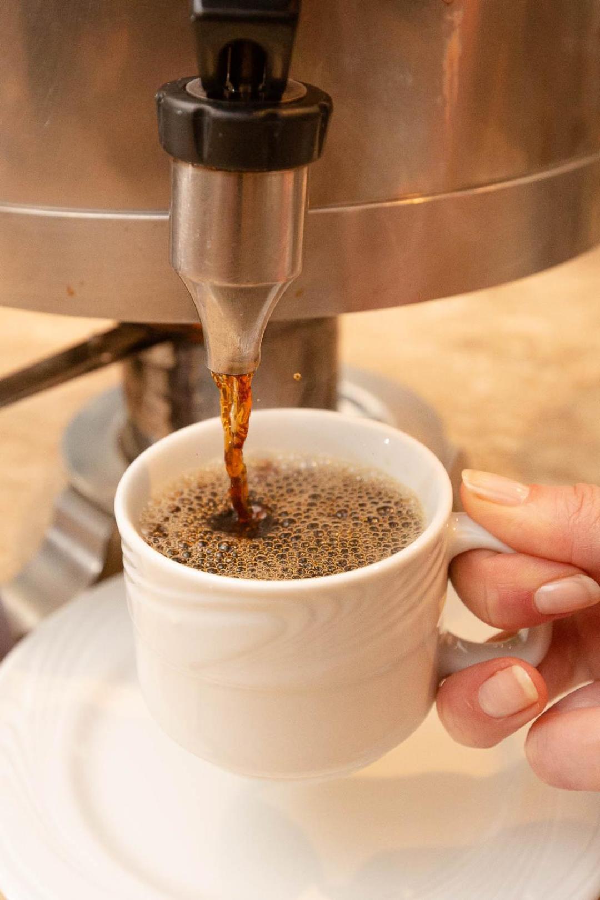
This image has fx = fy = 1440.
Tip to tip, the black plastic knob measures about 3 cm.
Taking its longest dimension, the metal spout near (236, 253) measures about 4 cm.
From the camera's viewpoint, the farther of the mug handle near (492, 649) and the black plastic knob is the mug handle.
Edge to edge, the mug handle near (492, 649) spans 3 cm.
